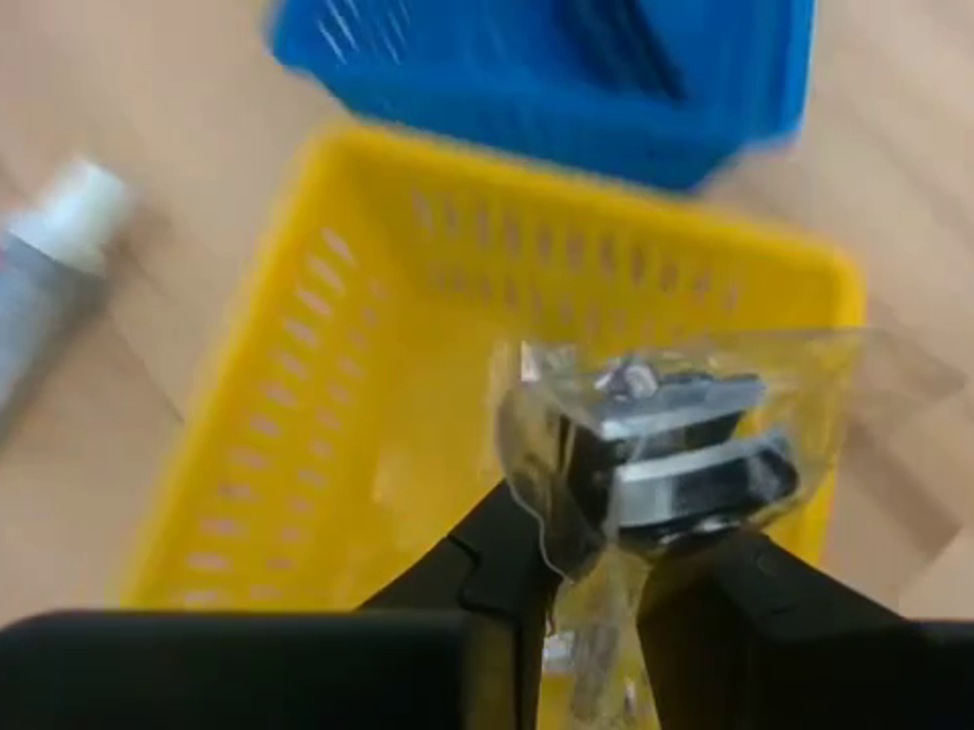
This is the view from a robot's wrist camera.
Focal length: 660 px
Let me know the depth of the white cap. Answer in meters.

0.174

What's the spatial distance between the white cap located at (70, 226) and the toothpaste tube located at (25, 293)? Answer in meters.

0.021

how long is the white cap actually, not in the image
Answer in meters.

0.028

